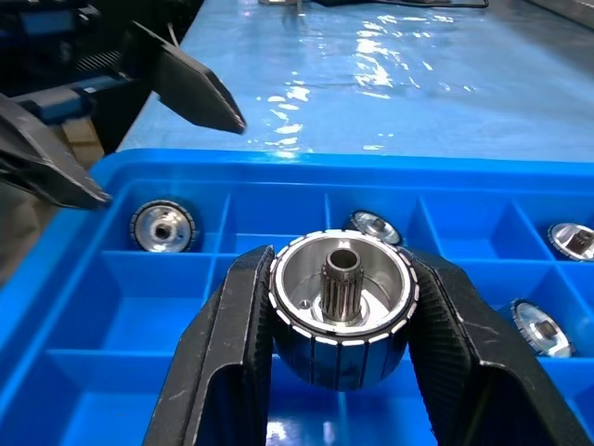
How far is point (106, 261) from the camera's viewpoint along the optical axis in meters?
0.17

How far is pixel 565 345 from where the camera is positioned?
153 millimetres

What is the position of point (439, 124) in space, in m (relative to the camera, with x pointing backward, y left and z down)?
(-0.348, -0.140, -0.095)

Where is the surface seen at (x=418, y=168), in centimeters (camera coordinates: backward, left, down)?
(-18.6, -6.4, -2.8)

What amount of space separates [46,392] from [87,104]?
11.2cm

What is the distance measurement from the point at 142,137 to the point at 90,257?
187mm

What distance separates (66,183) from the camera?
104 millimetres

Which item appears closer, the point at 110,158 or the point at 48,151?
the point at 48,151

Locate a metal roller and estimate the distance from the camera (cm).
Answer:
[342,310], 7.9 cm

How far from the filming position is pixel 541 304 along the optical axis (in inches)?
6.83

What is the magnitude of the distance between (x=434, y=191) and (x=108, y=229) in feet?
0.54

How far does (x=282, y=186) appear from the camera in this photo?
0.19 meters

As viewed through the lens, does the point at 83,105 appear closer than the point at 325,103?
Yes

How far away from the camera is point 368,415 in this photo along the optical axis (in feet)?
0.46

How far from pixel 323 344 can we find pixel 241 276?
0.073 feet

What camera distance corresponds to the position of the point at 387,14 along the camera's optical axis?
65.1cm

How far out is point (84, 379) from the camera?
5.48 inches

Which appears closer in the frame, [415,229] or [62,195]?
[62,195]
